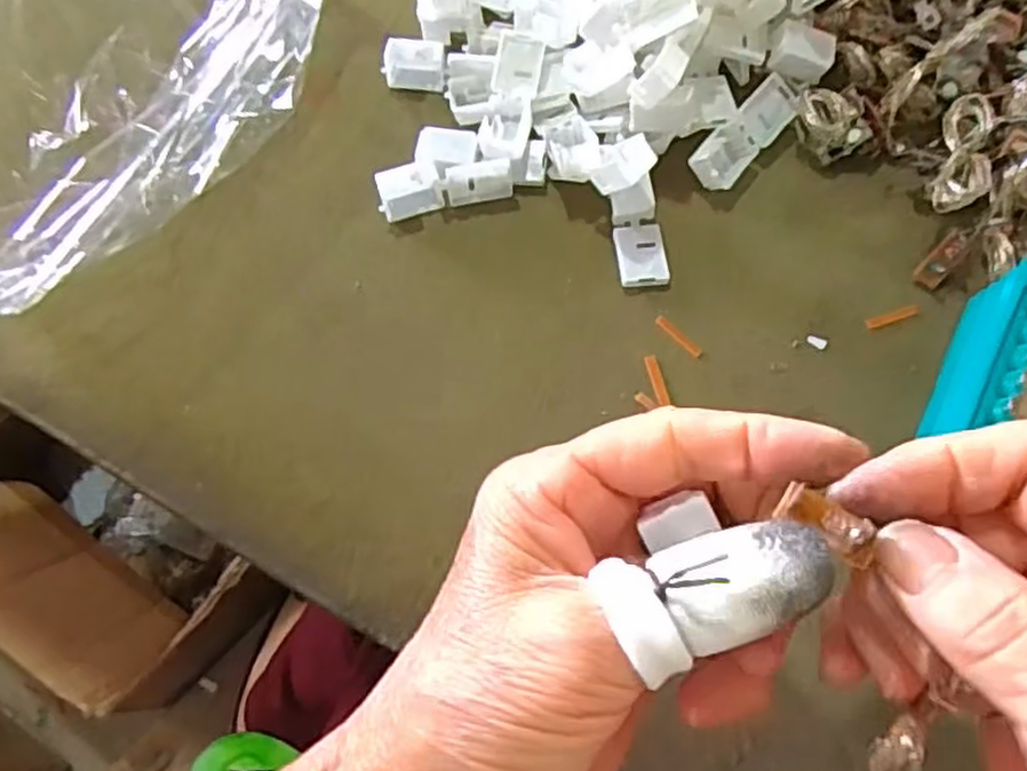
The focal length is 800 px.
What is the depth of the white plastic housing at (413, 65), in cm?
35.3
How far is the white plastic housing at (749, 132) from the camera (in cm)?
33.7
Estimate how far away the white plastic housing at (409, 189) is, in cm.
33.0
